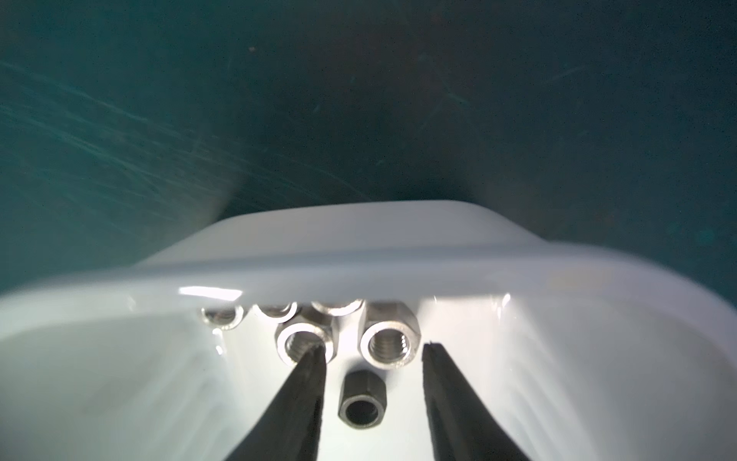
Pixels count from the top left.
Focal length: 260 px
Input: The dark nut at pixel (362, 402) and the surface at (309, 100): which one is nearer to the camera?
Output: The surface at (309, 100) is closer to the camera.
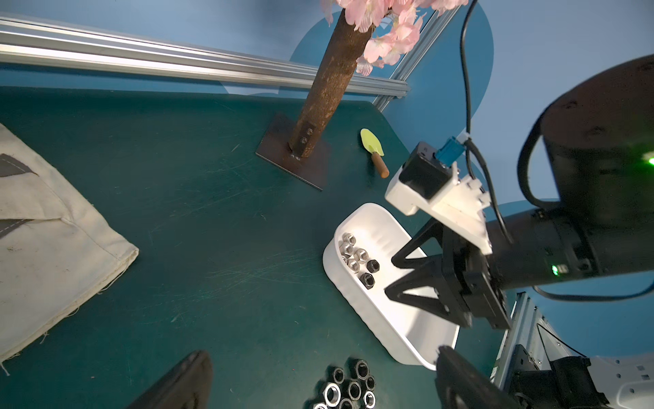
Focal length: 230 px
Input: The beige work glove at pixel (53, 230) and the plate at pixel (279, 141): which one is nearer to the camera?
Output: The beige work glove is closer to the camera.
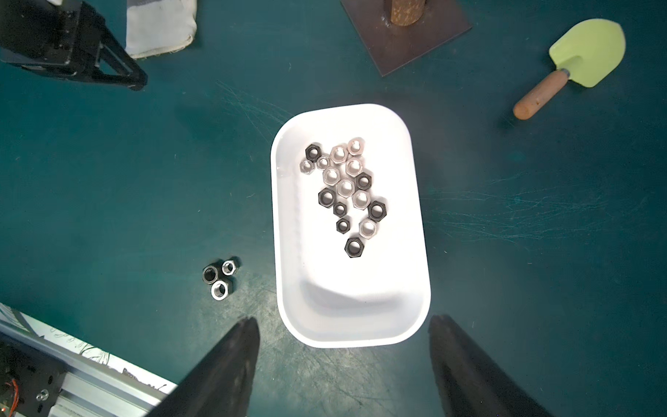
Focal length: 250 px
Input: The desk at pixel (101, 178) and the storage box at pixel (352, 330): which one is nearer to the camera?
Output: The storage box is closer to the camera.
